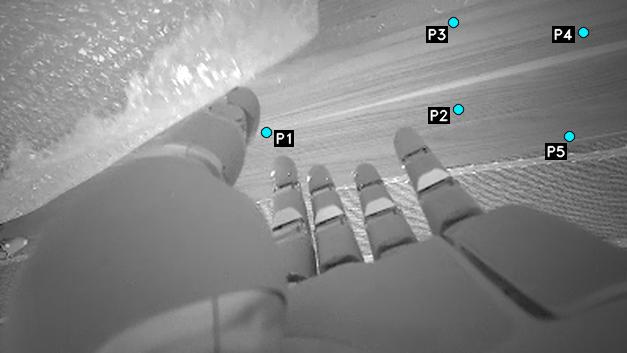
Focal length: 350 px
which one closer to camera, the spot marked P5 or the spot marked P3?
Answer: The spot marked P3.
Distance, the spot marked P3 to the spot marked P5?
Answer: 26.7 cm.
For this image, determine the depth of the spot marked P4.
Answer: 30.7 cm.
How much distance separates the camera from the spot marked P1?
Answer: 41.6 cm.
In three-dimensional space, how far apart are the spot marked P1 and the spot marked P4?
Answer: 31.3 cm.
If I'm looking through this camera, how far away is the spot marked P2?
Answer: 39.4 cm.
